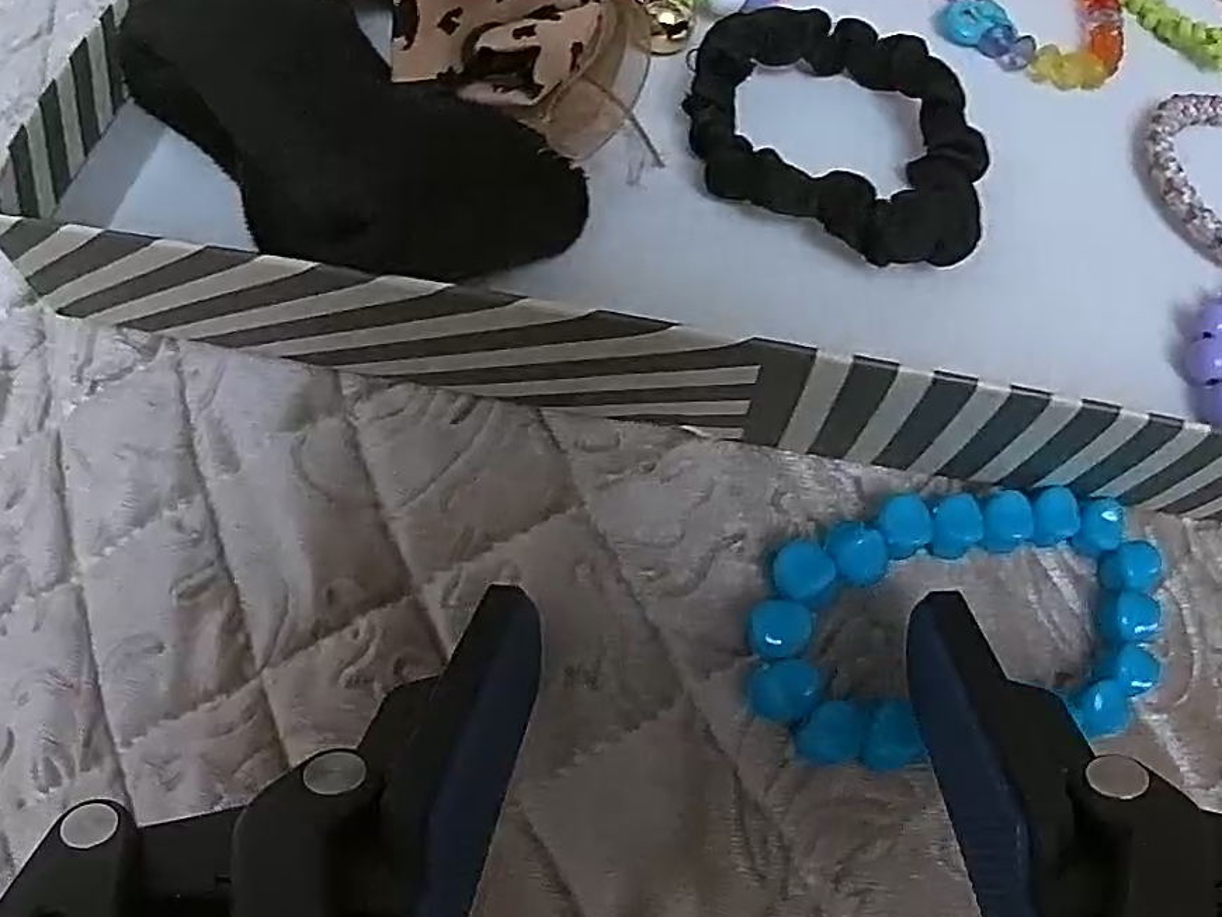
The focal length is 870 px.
If you cut the photo in half but wanted to keep the black scrunchie, which half would you keep, right or left?
a) right
b) left

a)

Would tapping the black scrunchie from the right move it closer to the middle of the image?
a) yes
b) no

a)

